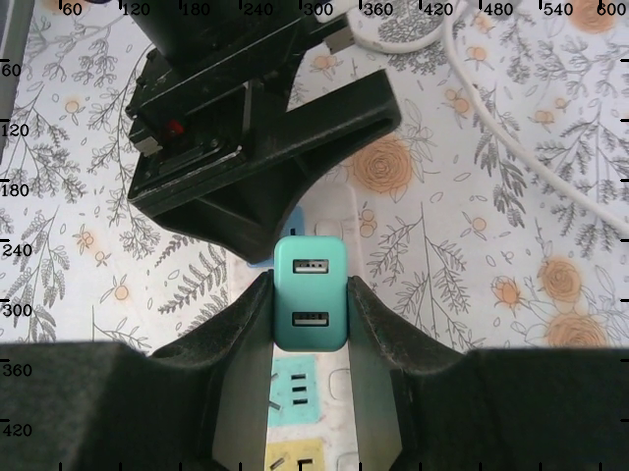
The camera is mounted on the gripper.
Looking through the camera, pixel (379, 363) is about 68 mm away.
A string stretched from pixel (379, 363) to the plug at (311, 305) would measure 65 mm.
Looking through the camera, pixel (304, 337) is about 130 mm away.
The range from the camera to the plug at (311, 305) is 131 mm.
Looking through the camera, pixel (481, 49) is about 294 mm away.
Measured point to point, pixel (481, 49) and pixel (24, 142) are 335 mm apart.
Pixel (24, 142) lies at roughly 258 mm from the camera.
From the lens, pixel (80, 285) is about 239 mm away.
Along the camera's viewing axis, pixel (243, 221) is 175 mm out.
